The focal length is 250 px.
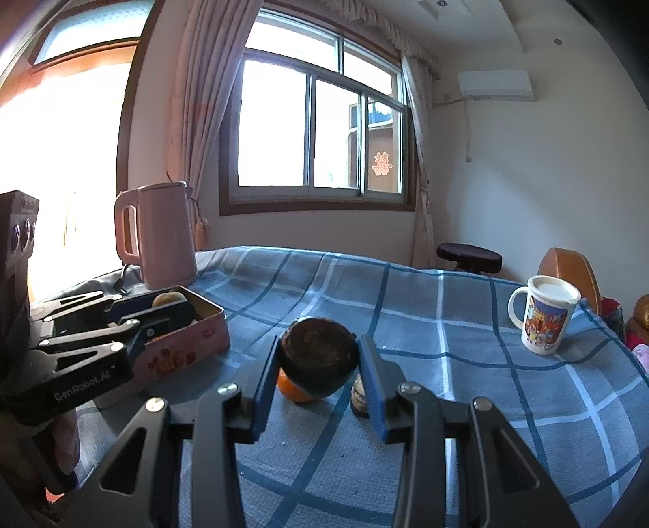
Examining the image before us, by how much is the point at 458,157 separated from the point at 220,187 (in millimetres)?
2252

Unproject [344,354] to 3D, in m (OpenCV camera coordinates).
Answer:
(0.012, 0.035, 0.108)

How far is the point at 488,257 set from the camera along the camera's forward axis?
1638 mm

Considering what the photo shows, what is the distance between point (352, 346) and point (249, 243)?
1.320 metres

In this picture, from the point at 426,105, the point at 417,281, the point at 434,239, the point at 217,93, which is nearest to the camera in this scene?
the point at 417,281

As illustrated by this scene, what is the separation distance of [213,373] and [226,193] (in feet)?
3.764

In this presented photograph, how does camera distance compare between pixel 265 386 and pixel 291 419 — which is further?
pixel 291 419

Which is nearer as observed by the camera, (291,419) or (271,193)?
(291,419)

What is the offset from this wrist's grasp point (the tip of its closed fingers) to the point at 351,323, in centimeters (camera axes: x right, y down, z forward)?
(4.9, 2.9, 22.6)

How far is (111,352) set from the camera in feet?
0.264

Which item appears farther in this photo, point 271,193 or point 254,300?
point 271,193

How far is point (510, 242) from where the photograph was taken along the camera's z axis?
1797 mm

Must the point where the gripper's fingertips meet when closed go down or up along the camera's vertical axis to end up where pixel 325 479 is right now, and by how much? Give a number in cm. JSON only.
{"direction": "down", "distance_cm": 10.6}

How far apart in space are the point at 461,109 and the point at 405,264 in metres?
1.805

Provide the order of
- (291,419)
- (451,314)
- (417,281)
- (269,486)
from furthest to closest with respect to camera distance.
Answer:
(417,281) → (451,314) → (291,419) → (269,486)

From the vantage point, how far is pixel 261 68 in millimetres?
1116

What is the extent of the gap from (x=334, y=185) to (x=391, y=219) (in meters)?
0.645

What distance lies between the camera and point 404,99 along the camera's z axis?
1.894m

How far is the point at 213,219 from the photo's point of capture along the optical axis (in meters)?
1.177

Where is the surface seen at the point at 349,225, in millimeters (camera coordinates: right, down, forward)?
(240, -390, 1804)

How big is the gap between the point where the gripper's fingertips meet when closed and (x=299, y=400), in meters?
0.106

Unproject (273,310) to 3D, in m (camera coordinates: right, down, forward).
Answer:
(-0.070, 0.052, 0.396)

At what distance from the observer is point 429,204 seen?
222.5 cm

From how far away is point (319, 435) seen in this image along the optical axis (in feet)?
0.572

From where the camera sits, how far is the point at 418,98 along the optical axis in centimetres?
172.7

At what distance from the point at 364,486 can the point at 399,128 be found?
256.7cm

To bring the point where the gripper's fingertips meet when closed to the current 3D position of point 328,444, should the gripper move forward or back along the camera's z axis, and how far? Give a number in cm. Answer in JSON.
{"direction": "forward", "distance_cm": 3.6}
